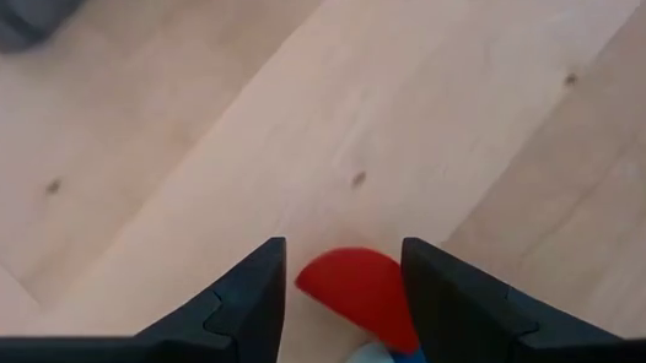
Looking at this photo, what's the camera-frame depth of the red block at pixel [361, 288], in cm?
approx. 12.0 centimetres
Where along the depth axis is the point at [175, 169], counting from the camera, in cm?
approx. 14.9 centimetres
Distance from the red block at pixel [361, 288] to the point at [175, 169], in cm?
approx. 8.3 centimetres
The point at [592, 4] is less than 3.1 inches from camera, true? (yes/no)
no
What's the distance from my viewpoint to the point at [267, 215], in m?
approx. 0.146 metres
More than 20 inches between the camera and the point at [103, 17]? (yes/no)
no
